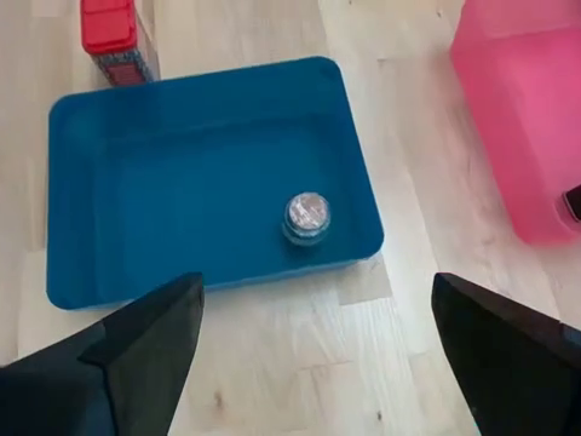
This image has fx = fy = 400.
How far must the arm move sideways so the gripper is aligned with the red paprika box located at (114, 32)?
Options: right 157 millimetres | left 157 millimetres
left 157 millimetres
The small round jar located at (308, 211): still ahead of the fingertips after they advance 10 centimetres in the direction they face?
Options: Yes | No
Yes
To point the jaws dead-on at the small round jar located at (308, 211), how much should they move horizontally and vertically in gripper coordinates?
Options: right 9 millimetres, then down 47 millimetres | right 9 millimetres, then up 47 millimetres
right 9 millimetres, then down 47 millimetres
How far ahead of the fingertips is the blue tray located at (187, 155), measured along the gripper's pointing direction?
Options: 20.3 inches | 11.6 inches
11.6 inches
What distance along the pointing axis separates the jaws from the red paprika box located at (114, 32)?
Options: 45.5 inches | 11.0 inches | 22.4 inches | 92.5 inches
11.0 inches
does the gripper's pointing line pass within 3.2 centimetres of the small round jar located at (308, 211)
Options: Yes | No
No
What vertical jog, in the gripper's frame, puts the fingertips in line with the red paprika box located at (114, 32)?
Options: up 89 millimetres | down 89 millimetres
up 89 millimetres
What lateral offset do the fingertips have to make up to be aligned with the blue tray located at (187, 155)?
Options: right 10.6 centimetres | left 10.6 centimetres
left 10.6 centimetres
